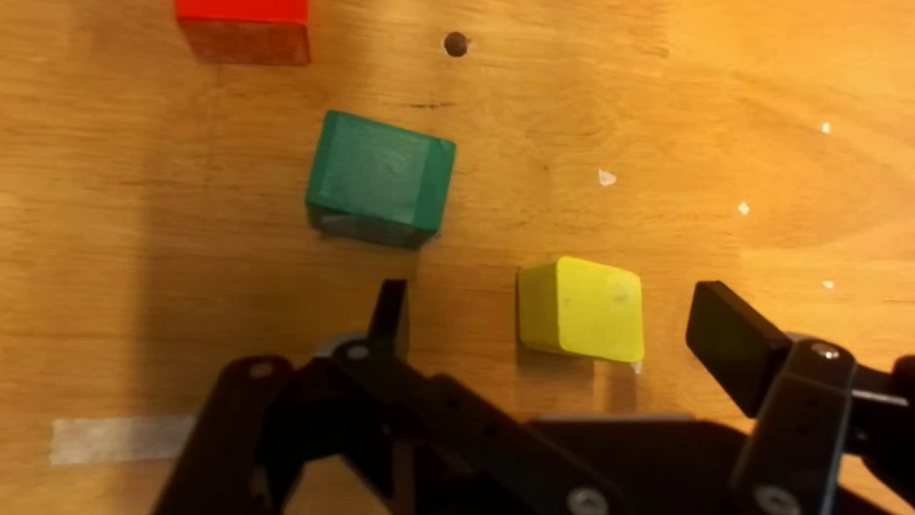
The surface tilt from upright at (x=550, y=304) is 8°.
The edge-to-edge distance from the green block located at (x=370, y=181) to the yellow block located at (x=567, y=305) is 38 millimetres.
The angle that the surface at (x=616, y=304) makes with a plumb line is 85°.
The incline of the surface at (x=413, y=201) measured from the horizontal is 4°.
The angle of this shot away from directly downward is 14°.
